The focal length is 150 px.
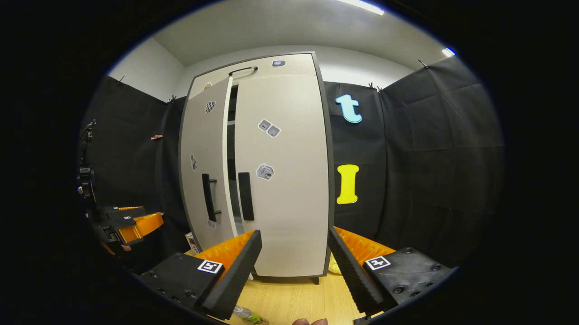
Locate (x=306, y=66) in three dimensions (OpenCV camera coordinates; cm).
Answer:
(5.7, -40.1, 39.7)

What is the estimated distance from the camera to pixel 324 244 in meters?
0.378

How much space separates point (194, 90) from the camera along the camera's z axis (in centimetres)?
41.6

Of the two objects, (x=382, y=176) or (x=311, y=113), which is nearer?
(x=311, y=113)

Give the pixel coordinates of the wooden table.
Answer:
(294, 298)

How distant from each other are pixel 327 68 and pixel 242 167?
5.483 feet

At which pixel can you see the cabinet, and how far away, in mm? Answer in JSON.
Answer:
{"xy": [280, 180], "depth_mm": 372}

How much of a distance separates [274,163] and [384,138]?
1050mm

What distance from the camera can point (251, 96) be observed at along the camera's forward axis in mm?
378

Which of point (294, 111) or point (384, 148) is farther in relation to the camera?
point (384, 148)

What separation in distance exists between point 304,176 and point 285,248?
26.3cm

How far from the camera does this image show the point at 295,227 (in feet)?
1.233

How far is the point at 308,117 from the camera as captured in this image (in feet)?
1.232

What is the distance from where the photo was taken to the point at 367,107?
39.38 inches

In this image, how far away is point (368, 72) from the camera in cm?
131.1

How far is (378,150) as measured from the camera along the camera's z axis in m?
0.986

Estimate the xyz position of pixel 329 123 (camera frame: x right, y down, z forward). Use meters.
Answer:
(0.107, -0.133, 0.378)

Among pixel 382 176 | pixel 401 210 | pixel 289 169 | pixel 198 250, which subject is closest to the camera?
pixel 289 169

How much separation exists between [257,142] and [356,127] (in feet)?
2.942
